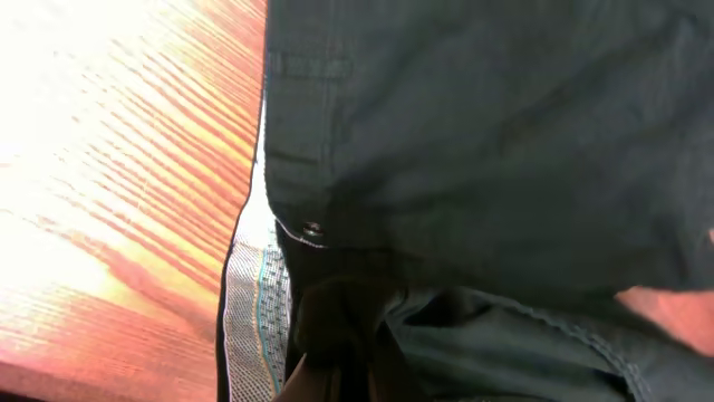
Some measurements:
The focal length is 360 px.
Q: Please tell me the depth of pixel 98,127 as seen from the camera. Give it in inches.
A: 7.9 in
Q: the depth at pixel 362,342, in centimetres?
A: 7.4 cm
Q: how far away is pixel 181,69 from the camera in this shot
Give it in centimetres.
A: 20.5 cm
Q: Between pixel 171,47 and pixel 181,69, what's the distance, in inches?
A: 0.5 in
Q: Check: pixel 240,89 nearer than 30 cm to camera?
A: yes
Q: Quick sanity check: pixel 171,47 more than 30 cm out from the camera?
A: no
